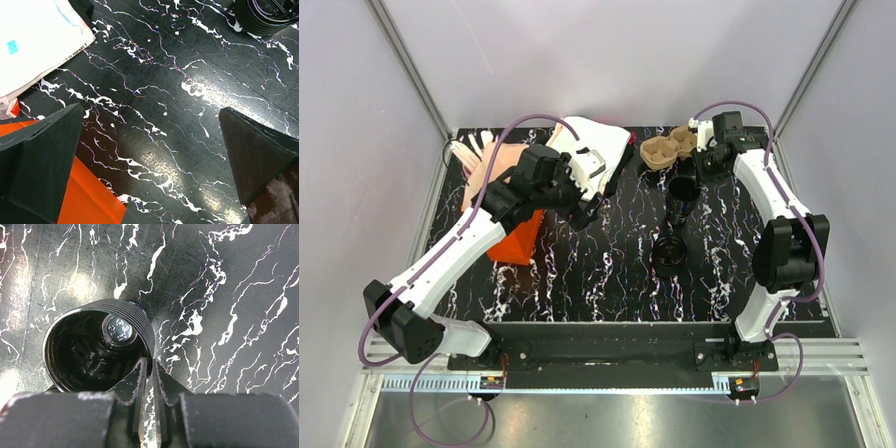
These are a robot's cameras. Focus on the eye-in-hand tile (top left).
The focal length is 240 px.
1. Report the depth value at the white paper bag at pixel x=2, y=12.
378 mm
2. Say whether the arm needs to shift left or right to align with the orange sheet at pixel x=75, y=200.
Left
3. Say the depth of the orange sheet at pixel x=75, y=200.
306 mm
